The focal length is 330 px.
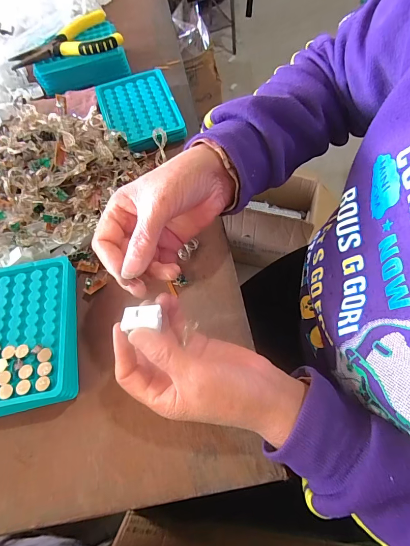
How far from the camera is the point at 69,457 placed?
26.4 cm

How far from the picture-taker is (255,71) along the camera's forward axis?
173.3 centimetres

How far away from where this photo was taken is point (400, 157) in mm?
226

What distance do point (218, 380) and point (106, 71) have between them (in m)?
0.486

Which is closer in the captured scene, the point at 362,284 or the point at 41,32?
the point at 362,284

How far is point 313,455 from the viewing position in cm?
22.2

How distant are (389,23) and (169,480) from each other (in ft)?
1.229

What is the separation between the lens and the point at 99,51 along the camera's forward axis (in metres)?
0.463

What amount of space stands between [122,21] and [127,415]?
65.0 centimetres

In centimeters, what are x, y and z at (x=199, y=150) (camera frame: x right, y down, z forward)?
(-0.4, -9.4, 25.2)

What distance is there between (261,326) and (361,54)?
38.5 centimetres

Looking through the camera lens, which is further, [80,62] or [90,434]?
[80,62]

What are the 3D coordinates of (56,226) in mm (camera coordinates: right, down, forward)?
(-151, -47, 333)

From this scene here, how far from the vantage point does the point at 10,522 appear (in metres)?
0.245

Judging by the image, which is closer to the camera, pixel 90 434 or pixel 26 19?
pixel 90 434

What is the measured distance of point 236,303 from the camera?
0.312 metres

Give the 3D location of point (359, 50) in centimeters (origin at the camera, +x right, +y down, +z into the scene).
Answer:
(12.9, -18.7, 27.4)

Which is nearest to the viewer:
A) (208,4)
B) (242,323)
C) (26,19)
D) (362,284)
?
(362,284)

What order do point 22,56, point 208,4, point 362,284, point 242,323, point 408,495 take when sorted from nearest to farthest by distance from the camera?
point 408,495
point 362,284
point 242,323
point 22,56
point 208,4

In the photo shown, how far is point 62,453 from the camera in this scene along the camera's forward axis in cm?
26.6

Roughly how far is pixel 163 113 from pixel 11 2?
378 mm

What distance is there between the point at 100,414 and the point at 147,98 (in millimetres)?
394

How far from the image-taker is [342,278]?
27.8 centimetres
